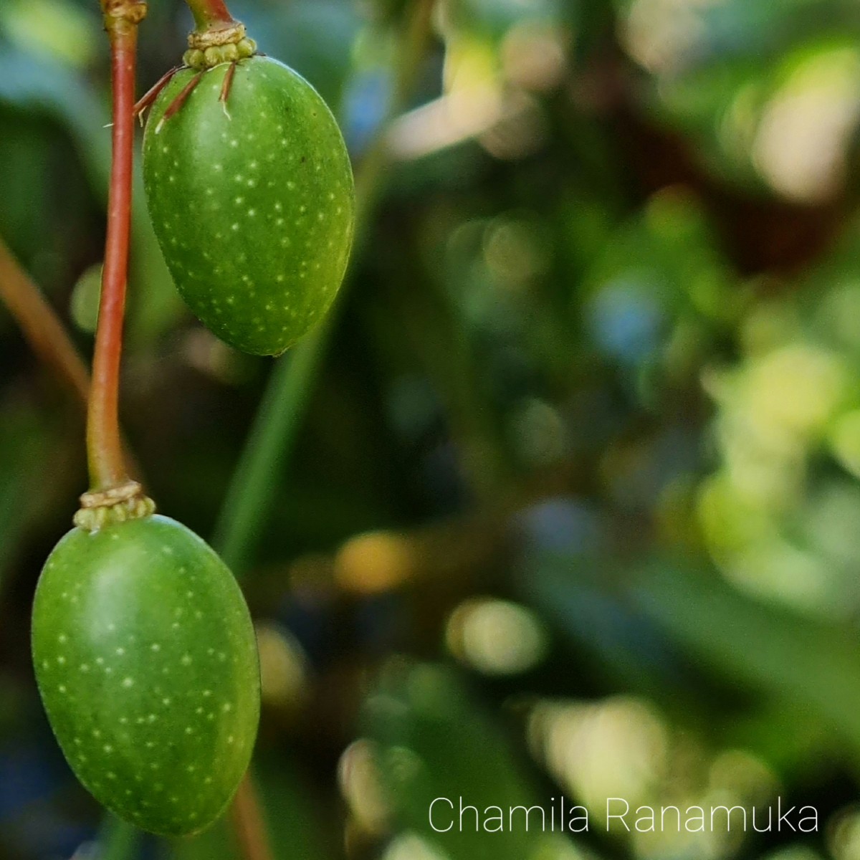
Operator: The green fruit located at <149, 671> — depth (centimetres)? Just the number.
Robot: 13.4
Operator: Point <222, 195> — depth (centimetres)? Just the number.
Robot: 13.3
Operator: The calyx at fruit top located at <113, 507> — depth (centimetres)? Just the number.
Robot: 13.8
